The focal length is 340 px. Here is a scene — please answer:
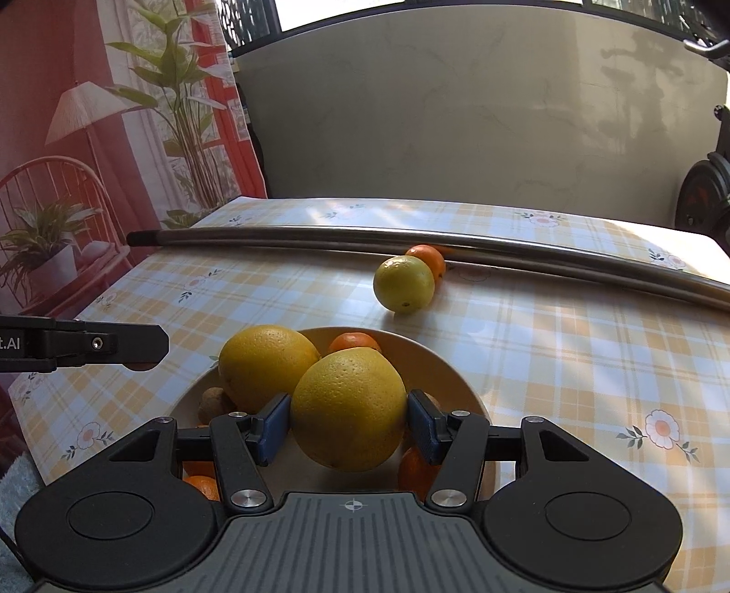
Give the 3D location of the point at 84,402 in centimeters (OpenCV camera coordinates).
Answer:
(-26.3, 8.3, 25.6)

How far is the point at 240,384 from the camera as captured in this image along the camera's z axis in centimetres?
18.7

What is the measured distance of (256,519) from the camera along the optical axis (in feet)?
0.169

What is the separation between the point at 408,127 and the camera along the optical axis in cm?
126.1

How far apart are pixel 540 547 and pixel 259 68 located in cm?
187.0

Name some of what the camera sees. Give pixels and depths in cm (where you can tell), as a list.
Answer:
- cream bowl [449,372]: 18.9 cm
- large yellow orange [349,408]: 11.8 cm
- tangerine [354,342]
- yellow-green lemon [404,283]: 25.5 cm

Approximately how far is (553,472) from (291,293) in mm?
298

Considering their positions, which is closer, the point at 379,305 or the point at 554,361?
the point at 554,361

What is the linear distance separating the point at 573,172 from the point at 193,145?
4.465 feet

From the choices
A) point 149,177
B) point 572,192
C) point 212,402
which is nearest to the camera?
point 212,402

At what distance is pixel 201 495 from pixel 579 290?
317 millimetres

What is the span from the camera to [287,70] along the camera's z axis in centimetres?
128.0

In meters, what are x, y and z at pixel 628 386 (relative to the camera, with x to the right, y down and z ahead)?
(0.193, 0.046, 0.174)

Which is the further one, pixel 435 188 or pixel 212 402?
pixel 435 188

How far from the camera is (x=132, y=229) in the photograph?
767 millimetres

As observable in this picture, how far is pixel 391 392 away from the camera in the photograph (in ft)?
0.412

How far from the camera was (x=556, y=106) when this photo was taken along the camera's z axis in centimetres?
91.7

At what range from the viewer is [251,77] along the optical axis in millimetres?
1363
